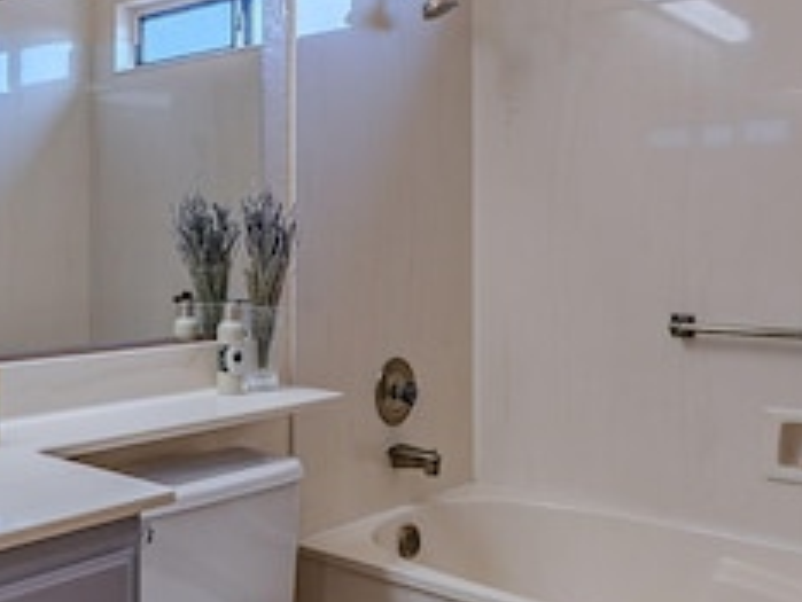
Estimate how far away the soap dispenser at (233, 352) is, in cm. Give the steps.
Opposite edges: (235, 299), (235, 394)
Physical size ≈ 19.5 cm
Size in the image = 394 - 299 = 95 px
Focal length ≈ 960 px
Depth = focal length × physical size / size in the image = 960 × 19.5 / 95 = 197.1 cm
